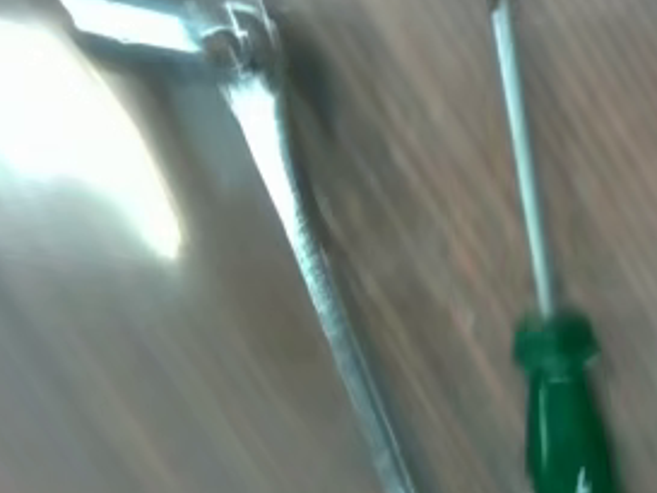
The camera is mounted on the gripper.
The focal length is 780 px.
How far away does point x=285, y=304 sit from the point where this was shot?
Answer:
16 centimetres.
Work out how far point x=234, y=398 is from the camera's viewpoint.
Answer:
16 centimetres.
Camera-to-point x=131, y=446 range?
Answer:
17 centimetres.
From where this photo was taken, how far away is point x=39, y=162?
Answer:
17 centimetres.
